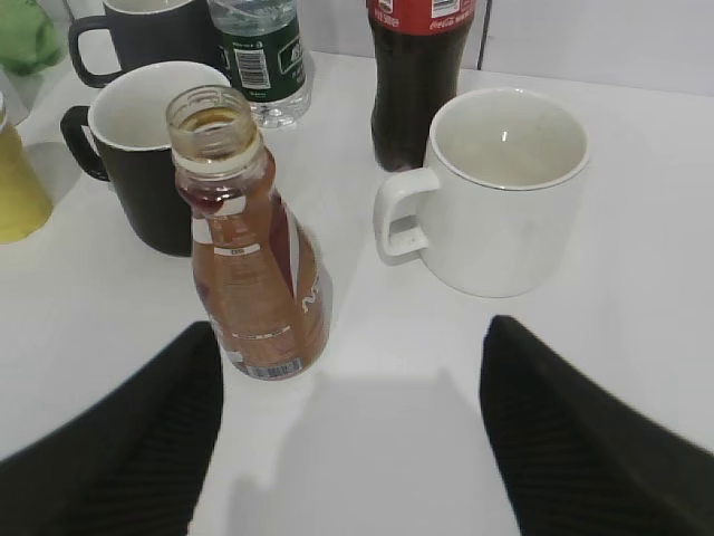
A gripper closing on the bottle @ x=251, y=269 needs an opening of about 4.1 cm.
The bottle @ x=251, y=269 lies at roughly 20.9 cm from the camera.
